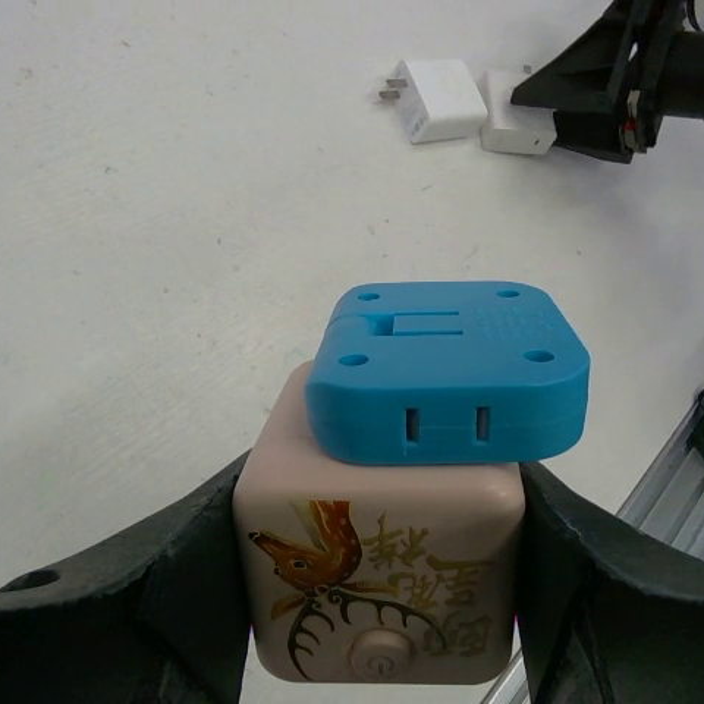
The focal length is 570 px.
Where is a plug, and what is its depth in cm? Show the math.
Position in the image: (439, 103)
Edges: (396, 104), (480, 94)
Apparent size = sqrt((480 - 396)**2 + (104 - 94)**2) = 85 px
Physical size ~ 6.4 cm
Depth = focal length * physical size / apparent size = 570 * 6.4 / 85 = 42.9 cm
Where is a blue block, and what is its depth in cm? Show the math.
Position in the image: (452, 373)
Edges: (310, 373), (588, 373)
Apparent size = 588 - 310 = 278 px
Physical size ~ 5.1 cm
Depth = focal length * physical size / apparent size = 570 * 5.1 / 278 = 10.5 cm
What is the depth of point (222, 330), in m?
0.324
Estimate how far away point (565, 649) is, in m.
0.079
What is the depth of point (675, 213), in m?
0.554
